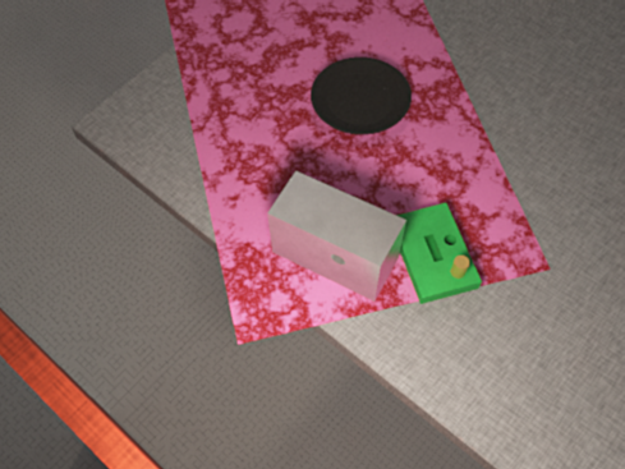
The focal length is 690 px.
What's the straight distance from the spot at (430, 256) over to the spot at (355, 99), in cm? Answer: approx. 26.1cm
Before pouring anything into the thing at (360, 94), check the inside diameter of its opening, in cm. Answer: approx. 12.6cm
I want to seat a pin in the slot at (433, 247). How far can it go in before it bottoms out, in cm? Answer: approx. 1.3cm
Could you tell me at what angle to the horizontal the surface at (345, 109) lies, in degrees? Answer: approx. 0 degrees
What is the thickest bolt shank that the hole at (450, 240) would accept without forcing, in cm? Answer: approx. 1.4cm
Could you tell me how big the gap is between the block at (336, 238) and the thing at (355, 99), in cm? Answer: approx. 12.7cm
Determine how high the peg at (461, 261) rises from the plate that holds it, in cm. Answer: approx. 2.5cm
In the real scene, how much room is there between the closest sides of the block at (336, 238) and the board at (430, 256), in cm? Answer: approx. 0.5cm
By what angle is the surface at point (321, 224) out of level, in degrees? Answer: approx. 0 degrees
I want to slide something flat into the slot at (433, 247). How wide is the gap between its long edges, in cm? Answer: approx. 1.1cm
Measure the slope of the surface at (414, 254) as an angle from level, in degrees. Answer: approx. 1 degree
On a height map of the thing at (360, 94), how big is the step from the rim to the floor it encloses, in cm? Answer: approx. 0.9cm
